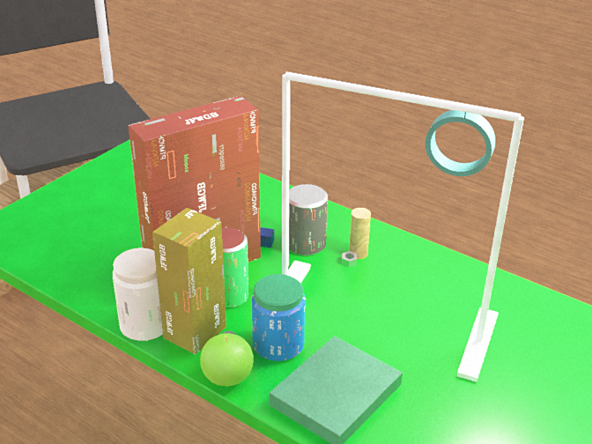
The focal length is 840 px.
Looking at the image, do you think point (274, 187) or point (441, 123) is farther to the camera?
point (274, 187)

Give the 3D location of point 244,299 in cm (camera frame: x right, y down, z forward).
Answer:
(-8.5, 12.8, 139.5)

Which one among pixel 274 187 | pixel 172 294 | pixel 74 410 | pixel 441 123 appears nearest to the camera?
pixel 441 123

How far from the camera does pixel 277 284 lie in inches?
49.72

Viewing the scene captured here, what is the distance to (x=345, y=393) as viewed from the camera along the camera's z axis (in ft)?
3.952

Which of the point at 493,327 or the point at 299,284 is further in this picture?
the point at 493,327

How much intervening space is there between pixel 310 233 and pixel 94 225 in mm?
418

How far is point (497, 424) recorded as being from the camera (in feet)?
3.923

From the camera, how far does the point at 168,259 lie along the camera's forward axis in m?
1.223

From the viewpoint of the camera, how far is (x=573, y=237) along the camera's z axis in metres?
2.806

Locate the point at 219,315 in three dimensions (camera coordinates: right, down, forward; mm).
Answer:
(-120, 148, 1325)

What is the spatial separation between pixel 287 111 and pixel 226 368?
14.99 inches

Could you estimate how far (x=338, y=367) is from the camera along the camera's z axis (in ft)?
4.089

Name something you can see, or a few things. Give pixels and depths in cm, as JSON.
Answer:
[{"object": "box", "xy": [200, 168], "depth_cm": 133.4}, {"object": "can", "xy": [307, 219], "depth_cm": 146.5}, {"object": "nut", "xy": [349, 259], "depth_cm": 148.5}]

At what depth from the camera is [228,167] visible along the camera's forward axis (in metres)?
1.364

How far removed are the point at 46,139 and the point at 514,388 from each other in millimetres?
1595

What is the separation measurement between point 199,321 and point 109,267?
28.0cm

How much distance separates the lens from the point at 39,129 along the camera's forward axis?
7.948 feet
